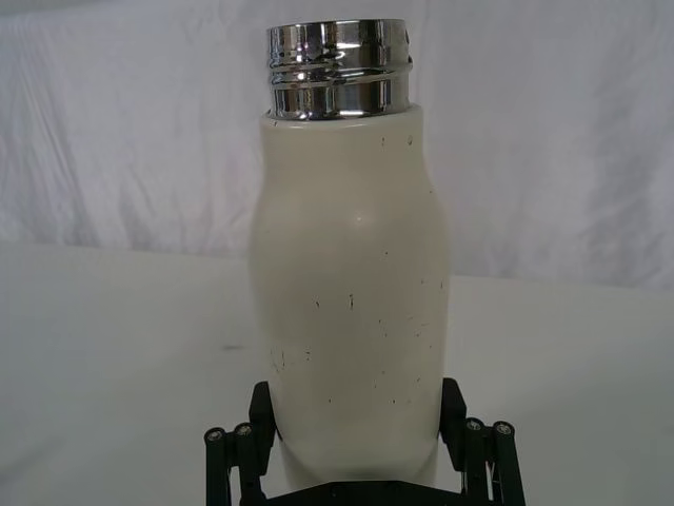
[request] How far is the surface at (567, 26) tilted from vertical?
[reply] 1 deg
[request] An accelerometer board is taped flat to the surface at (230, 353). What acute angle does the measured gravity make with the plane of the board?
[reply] 90 deg
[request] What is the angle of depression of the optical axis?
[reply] 25 deg
